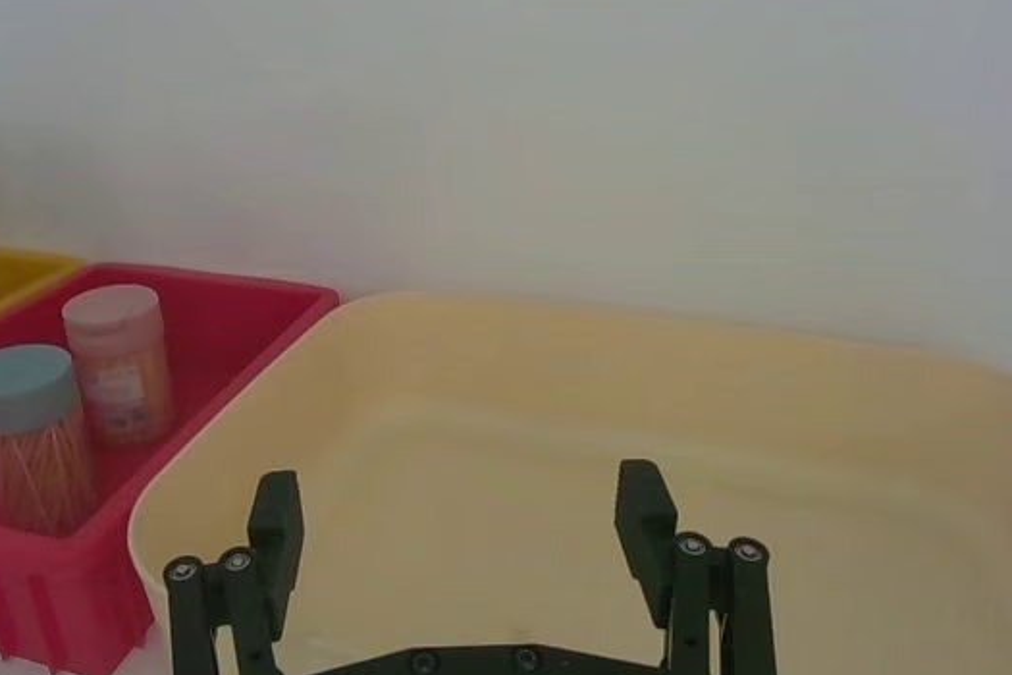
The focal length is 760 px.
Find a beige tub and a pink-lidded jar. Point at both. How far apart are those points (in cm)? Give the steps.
Beige tub: at (457, 431), depth ≈ 43.5 cm
Pink-lidded jar: at (114, 328), depth ≈ 39.0 cm
Offset in the image plane ≈ 18.8 cm
Depth offset = 43.5 - 39.0 = 4.5 cm
Straight-line distance = √(offset in the image plane² + depth offset²) = √(18.8² + 4.5²) = 19.3 cm
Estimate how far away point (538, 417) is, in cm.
43.4
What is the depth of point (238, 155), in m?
0.449
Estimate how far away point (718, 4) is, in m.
0.350
